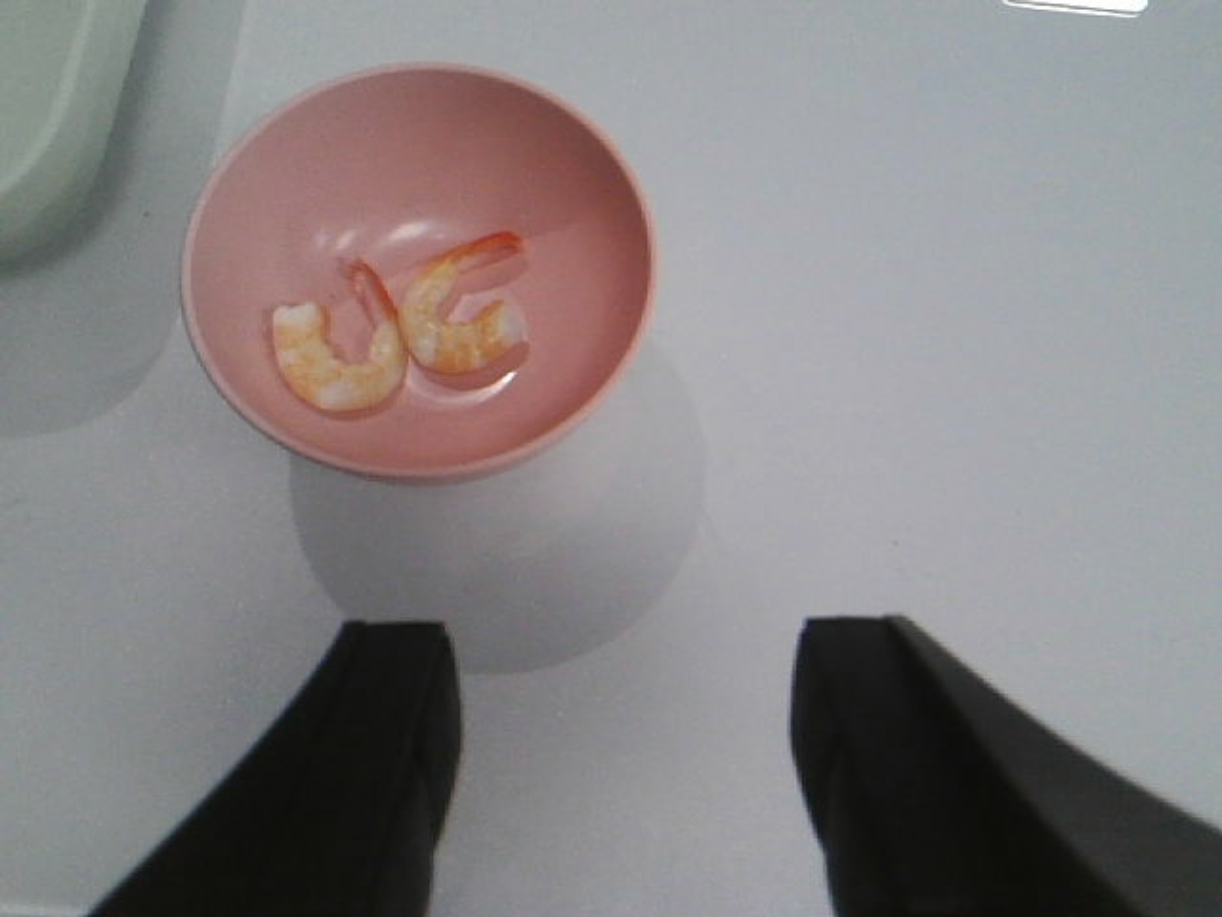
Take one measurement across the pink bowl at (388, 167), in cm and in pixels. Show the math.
Physical span ~ 13.2 cm
Edges: (184, 272), (652, 272)
Span in the image = 652 - 184 = 468 px
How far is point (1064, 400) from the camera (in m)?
0.334
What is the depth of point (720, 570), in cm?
30.7
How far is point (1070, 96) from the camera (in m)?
0.378
